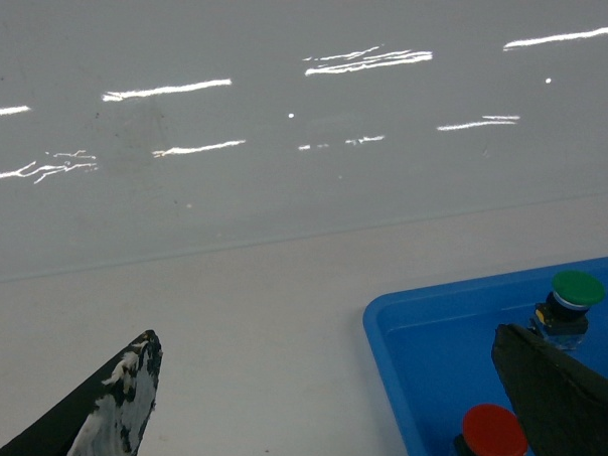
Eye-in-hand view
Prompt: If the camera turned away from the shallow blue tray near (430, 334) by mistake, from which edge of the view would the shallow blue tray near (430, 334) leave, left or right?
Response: right

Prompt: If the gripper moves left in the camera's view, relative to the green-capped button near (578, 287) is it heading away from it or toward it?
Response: away from it

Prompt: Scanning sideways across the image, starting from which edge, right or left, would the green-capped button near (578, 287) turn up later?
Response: left

